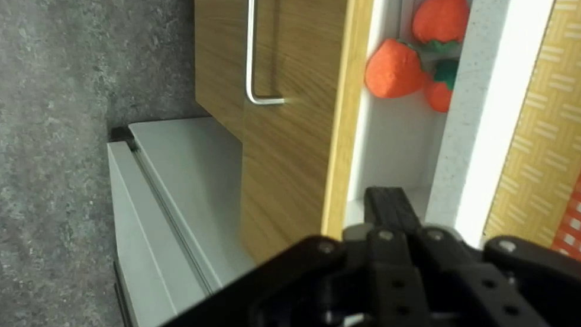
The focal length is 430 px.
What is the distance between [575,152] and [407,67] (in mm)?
181

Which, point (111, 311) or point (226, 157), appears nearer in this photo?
point (226, 157)

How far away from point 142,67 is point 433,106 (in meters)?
0.772

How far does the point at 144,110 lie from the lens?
106.7 cm

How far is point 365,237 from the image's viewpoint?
12.9 centimetres

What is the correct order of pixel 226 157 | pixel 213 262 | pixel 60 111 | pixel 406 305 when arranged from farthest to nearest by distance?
pixel 60 111, pixel 226 157, pixel 213 262, pixel 406 305

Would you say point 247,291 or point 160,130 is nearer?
point 247,291

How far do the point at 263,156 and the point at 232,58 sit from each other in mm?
431

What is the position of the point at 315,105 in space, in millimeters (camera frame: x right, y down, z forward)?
(17, -40, 297)

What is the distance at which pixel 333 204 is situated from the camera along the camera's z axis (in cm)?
30.3

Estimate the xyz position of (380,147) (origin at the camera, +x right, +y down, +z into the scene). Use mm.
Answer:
(96, -17, 461)

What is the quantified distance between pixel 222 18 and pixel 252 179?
1.531ft

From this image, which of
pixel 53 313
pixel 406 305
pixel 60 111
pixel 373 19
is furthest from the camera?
pixel 53 313

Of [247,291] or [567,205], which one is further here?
[567,205]

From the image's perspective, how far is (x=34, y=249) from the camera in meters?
1.078

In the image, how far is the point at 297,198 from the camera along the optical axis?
1.103 ft

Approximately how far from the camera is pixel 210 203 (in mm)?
695

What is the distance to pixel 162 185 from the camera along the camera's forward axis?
754 mm

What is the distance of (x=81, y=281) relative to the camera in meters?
1.164

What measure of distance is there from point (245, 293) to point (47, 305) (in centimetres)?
126.1

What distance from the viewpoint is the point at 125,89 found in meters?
1.029

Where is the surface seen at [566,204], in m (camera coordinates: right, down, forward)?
(0.174, 0.026, 0.269)

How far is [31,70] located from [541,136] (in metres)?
0.978
